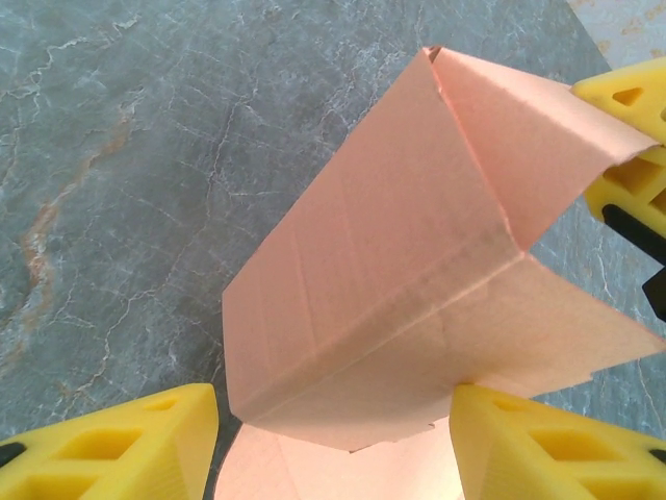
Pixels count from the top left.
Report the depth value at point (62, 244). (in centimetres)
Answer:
It's roughly 16.1 centimetres from the lens.
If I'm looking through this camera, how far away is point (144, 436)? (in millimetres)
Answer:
About 67 millimetres from the camera.
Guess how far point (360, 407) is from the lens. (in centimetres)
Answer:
It's about 10.9 centimetres away.
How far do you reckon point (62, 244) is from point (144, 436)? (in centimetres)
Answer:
That's roughly 12.5 centimetres.
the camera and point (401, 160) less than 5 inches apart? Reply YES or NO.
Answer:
YES.
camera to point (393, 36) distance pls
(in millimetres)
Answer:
Looks like 313 millimetres.
